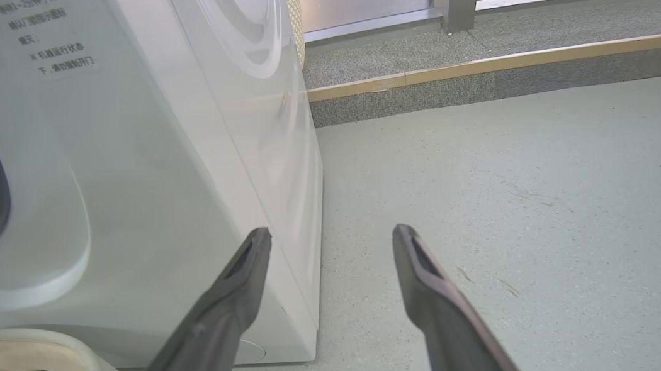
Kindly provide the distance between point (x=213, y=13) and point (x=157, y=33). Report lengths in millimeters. 86
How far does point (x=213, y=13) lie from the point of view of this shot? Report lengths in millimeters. 229
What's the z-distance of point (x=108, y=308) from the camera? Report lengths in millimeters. 296
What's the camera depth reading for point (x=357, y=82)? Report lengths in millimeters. 841
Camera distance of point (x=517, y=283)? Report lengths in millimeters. 483
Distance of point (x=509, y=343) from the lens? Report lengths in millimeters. 419
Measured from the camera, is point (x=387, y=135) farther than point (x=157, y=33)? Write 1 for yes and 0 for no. 1
